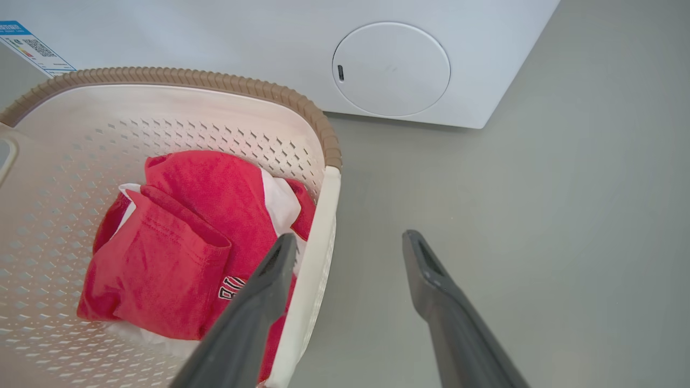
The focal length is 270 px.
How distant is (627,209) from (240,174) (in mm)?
423

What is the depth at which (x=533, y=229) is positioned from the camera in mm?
291

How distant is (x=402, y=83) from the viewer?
0.888 ft

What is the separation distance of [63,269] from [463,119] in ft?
1.45

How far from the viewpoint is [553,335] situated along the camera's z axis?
0.832 ft

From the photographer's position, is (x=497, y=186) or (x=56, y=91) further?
(x=497, y=186)

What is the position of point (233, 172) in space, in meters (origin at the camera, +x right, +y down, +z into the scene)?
(-0.106, -0.019, 0.251)

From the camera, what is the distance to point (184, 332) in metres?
0.22

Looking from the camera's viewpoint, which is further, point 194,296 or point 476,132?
point 476,132

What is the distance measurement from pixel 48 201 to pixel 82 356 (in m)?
0.14

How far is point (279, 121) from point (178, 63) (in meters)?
0.20

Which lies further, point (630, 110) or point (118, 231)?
point (630, 110)

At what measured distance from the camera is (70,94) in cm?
20.7

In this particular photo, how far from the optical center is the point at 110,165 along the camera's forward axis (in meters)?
0.26

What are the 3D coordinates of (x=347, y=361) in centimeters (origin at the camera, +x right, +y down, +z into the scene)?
(0.3, 17.1, 26.6)

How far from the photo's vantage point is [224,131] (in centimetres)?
24.0

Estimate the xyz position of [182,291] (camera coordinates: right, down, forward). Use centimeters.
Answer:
(-13.8, 8.4, 22.1)

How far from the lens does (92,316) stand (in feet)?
0.77

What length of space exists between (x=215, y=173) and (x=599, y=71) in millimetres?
507

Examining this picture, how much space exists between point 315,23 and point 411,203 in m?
0.21

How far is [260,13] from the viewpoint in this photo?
8.73 inches
